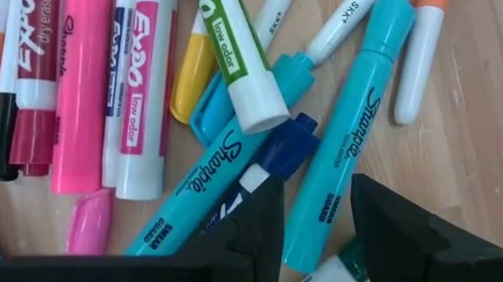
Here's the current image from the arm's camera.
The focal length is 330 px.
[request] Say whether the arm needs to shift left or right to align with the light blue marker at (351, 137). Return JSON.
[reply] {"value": "right"}
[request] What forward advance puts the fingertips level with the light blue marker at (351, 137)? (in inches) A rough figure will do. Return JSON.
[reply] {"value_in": 1}
